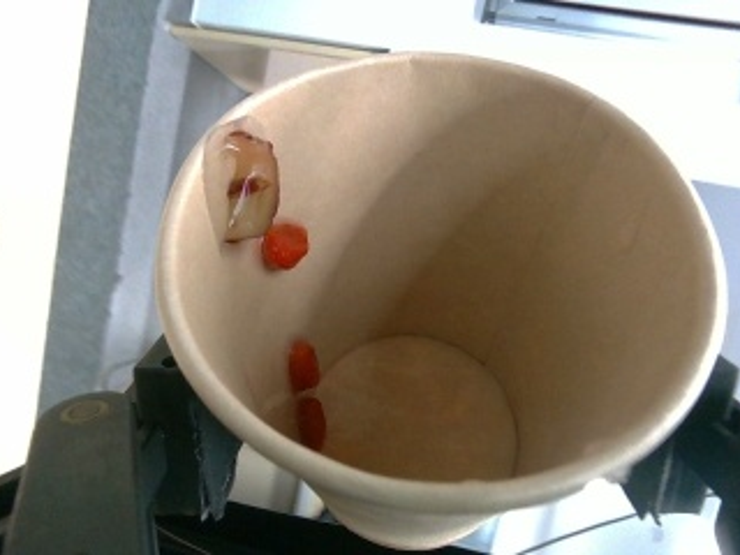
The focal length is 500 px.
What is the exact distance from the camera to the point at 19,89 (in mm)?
376

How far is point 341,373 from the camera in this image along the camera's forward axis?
16.3 centimetres

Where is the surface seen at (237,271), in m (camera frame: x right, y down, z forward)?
(-0.024, -0.001, 0.091)

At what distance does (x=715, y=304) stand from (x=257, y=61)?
174.5 cm

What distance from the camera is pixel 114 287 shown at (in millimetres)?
1497

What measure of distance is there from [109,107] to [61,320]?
577 millimetres

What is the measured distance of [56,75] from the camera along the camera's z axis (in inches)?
15.98

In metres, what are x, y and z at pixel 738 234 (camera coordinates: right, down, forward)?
(1.078, -0.125, 1.465)

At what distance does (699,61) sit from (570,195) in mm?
1598

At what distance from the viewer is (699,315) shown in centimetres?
6.5

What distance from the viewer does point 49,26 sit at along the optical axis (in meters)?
0.390

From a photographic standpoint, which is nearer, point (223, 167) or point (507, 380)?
point (223, 167)

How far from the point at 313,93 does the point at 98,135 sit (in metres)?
1.429

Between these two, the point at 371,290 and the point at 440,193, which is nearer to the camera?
the point at 440,193

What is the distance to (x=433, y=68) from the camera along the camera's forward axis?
0.094 metres

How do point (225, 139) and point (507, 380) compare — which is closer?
point (225, 139)

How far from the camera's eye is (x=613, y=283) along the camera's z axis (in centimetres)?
8.8

